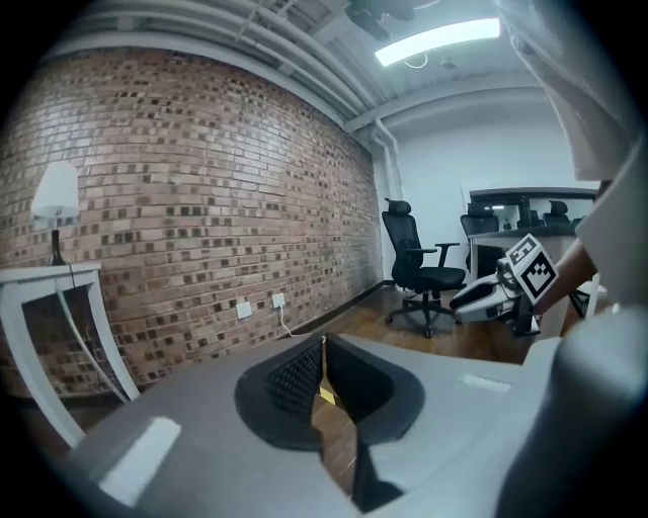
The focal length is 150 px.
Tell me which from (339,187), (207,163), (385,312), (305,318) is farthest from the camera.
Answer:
(339,187)

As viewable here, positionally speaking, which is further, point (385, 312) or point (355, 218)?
point (355, 218)

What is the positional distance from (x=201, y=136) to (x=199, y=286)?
90.3cm

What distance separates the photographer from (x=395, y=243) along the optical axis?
4.127 feet

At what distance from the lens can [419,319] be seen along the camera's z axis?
1.228m

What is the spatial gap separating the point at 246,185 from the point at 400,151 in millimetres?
2366

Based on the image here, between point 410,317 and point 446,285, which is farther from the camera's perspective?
point 410,317

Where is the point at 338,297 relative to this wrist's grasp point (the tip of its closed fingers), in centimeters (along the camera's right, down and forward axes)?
(15.0, 37.0, 146.6)

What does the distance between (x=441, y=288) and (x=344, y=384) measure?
115.2cm

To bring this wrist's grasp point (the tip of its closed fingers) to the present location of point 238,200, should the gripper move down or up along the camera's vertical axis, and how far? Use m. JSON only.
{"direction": "up", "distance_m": 0.411}

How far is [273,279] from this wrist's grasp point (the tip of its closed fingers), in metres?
0.995

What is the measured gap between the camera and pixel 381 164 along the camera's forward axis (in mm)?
2335

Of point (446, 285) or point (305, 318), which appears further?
point (305, 318)

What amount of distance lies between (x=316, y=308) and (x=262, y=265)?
25.02 inches

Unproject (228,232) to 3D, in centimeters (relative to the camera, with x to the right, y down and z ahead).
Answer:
(-56.2, -15.3, 81.1)

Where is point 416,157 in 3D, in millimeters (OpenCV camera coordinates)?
(1402, -1523, 1851)

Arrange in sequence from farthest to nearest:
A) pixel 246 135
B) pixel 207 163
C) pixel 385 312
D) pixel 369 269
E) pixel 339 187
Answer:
1. pixel 369 269
2. pixel 339 187
3. pixel 385 312
4. pixel 246 135
5. pixel 207 163

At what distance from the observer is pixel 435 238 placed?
1873 millimetres

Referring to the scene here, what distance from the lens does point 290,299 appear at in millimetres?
1130

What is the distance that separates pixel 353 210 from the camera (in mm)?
1848

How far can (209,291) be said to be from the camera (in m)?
0.722

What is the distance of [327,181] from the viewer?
1480 mm

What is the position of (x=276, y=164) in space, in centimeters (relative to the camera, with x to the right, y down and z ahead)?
(-36.0, -72.3, 104.3)

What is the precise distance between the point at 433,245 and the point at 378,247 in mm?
839

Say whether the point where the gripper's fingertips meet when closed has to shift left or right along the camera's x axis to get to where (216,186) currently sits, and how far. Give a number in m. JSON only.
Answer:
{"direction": "left", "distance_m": 0.639}

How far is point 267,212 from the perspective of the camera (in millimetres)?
1005

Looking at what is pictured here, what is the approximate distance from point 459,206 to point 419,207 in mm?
558
